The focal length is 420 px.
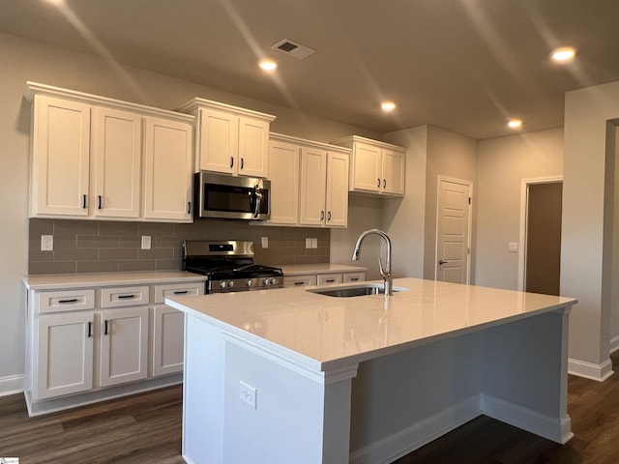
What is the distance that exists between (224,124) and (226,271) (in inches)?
50.5

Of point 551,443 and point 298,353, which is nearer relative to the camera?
point 298,353

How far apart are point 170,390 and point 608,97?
14.7ft

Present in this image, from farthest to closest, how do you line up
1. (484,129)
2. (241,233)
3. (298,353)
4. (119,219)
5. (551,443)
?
(484,129), (241,233), (119,219), (551,443), (298,353)

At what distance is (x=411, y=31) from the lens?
282 centimetres

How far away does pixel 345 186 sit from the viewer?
15.7 ft

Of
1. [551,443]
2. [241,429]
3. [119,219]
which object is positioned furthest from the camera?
[119,219]

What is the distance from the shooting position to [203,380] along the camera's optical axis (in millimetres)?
2018

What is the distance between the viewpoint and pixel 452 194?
556 centimetres

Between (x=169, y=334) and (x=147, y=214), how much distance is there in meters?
0.97

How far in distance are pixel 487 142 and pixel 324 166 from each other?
8.96ft

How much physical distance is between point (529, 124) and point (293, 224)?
3165 millimetres

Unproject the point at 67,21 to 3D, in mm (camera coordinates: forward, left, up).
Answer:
(2801, 1631, 1416)

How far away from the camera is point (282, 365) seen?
1.44m

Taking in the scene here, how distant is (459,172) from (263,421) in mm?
4912

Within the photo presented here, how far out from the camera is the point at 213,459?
1.93 meters

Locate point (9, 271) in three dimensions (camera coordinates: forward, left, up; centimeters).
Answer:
(305, 220, -29)

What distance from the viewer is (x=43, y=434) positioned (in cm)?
250

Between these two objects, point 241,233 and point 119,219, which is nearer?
point 119,219

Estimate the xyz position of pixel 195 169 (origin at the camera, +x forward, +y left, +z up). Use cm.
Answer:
(356, 97, 53)

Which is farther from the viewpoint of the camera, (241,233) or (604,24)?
(241,233)

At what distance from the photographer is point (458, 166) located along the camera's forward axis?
5.65 m

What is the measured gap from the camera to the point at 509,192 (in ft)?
18.5
